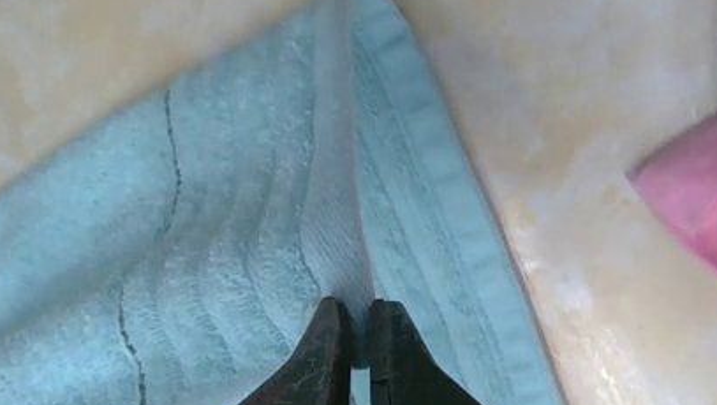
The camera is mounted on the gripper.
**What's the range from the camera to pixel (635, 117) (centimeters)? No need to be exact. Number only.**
21

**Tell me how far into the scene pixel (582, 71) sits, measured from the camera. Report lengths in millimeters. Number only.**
217

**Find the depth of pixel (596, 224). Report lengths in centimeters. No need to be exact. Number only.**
22

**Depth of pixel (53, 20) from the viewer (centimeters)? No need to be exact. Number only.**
29

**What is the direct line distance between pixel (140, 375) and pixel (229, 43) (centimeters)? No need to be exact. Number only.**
11

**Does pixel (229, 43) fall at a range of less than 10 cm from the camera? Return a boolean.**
false

